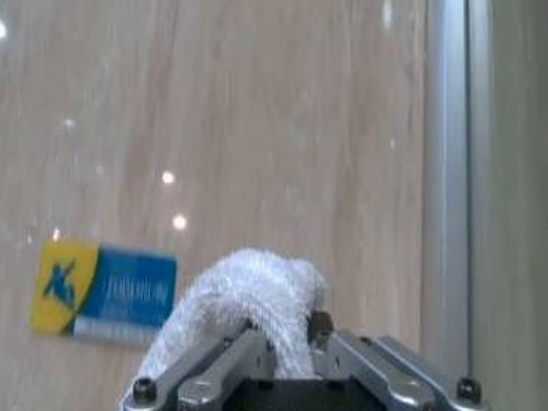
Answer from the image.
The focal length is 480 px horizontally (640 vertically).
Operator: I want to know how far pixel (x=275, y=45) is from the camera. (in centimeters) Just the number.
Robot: 49
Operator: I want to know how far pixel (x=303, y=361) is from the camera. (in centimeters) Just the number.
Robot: 17
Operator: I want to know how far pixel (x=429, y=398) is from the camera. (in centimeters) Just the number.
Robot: 13
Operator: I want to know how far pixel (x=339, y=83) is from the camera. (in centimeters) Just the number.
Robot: 49
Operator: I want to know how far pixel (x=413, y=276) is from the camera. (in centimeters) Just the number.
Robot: 46
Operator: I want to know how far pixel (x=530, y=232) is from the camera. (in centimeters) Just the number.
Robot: 47
